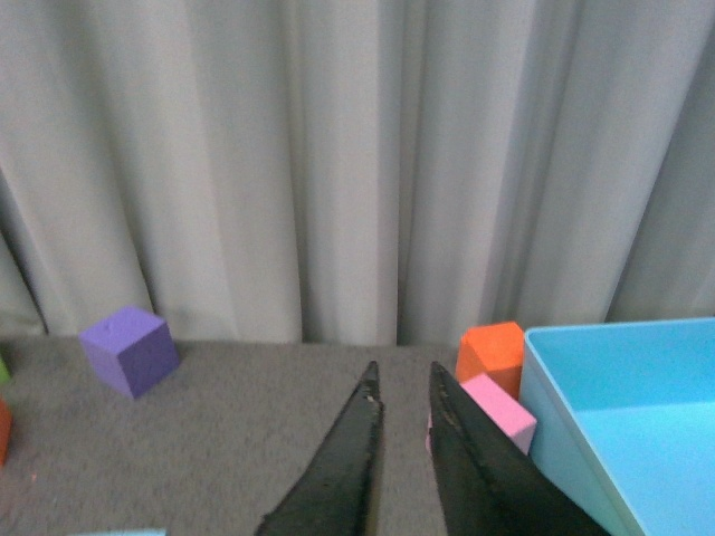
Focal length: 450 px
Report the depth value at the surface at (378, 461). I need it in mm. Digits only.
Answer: 75
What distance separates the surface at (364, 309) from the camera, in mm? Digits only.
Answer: 516
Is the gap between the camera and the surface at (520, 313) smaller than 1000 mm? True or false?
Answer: True
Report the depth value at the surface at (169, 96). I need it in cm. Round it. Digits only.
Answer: 41
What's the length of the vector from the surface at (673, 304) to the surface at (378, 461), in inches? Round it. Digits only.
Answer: 24
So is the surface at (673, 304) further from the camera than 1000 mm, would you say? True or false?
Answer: False
